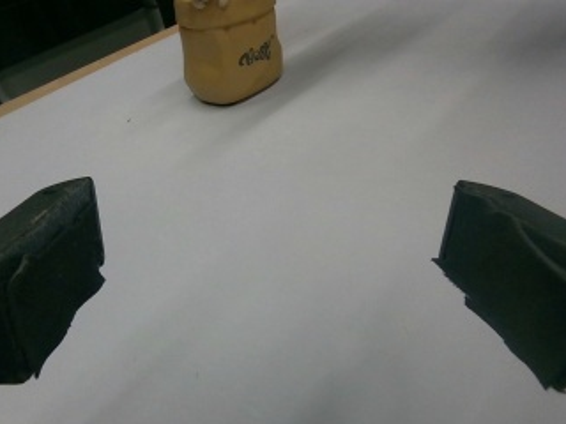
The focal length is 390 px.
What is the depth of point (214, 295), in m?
0.18
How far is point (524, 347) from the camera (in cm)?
7.3
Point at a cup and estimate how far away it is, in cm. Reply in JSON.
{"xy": [229, 48], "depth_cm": 28.3}
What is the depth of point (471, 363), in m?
0.14
